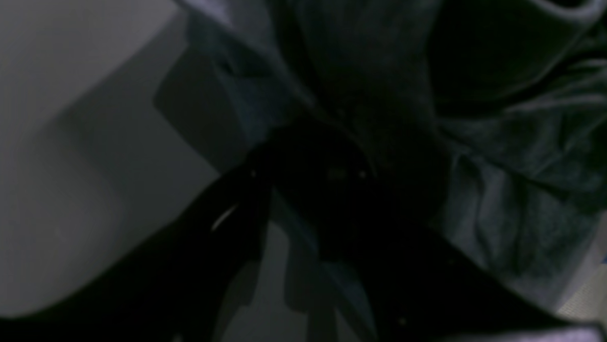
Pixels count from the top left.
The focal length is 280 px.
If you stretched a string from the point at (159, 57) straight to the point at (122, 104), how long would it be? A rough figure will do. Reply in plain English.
It comes to 1 inch.
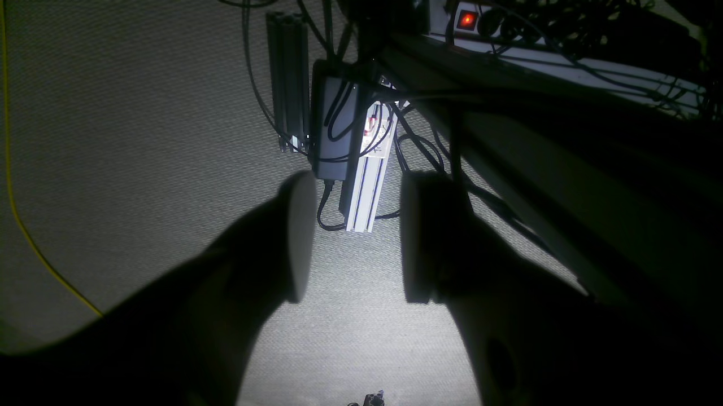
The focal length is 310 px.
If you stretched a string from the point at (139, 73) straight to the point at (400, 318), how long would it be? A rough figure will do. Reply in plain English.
It comes to 32 inches.
